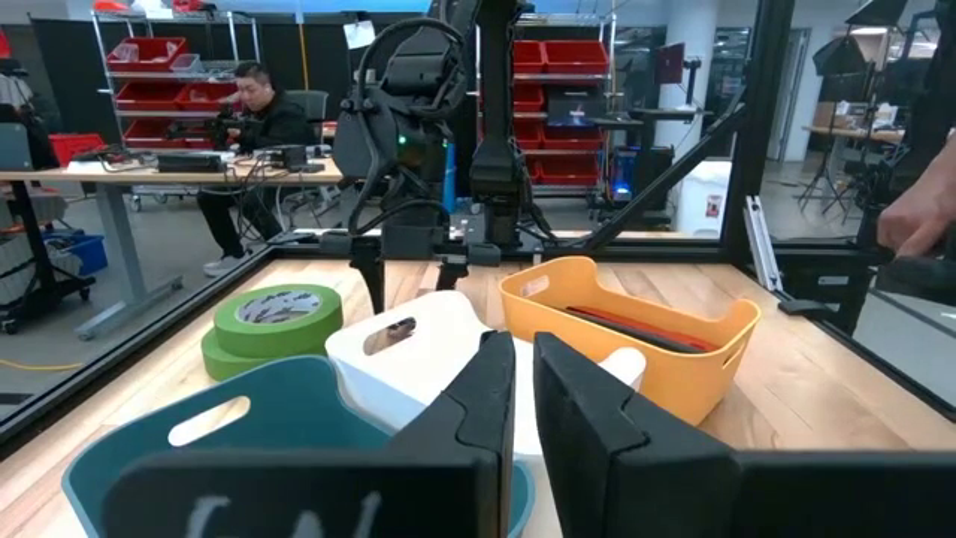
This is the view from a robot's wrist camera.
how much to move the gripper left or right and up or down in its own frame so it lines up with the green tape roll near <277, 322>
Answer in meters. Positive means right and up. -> [-0.203, -0.141]
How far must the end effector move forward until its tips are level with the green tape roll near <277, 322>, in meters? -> 0.311
